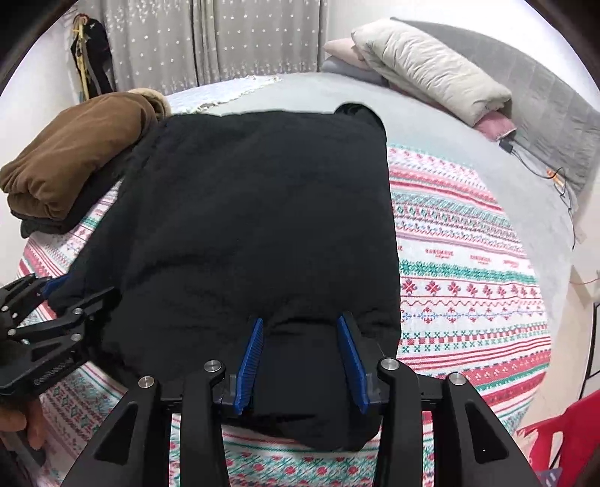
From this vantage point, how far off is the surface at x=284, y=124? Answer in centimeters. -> It's about 20.1 centimeters away.
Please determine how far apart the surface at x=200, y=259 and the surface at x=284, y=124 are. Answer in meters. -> Roughly 0.160 meters.
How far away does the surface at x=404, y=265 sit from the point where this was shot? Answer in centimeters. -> Maybe 21.4 centimeters.
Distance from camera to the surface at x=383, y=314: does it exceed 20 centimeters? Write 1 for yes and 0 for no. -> 0
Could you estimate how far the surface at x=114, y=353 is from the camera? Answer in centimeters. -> 10.9 centimeters, roughly.
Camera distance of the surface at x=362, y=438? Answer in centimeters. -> The surface at x=362, y=438 sits about 8.3 centimeters away.
